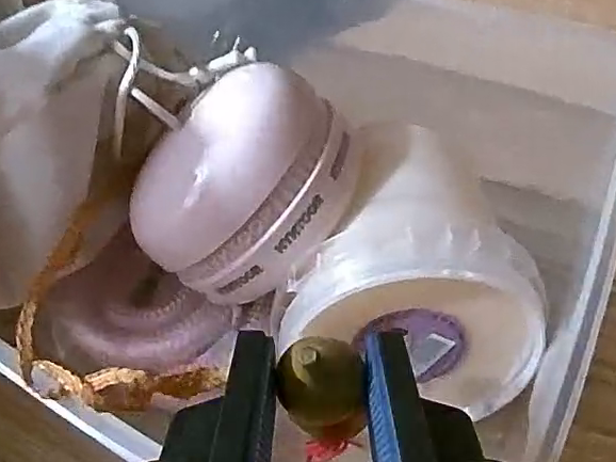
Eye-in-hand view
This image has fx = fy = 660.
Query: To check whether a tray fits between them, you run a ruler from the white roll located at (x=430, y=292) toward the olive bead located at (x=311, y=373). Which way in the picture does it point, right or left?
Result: Left
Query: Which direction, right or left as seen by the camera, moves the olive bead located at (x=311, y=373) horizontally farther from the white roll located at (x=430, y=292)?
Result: Left
